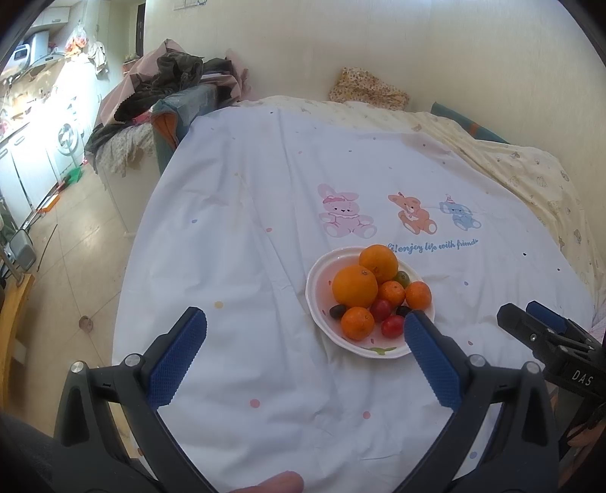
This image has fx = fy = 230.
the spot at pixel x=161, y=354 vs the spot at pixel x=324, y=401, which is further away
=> That would be the spot at pixel x=324, y=401.
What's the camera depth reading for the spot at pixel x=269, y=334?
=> Estimated at 25.9 cm.
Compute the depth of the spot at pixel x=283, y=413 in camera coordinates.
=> About 19.6 cm from the camera.
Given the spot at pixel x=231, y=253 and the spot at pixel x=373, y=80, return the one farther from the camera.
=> Probably the spot at pixel x=373, y=80.
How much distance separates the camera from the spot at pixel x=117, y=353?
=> It's 21.3 cm away.
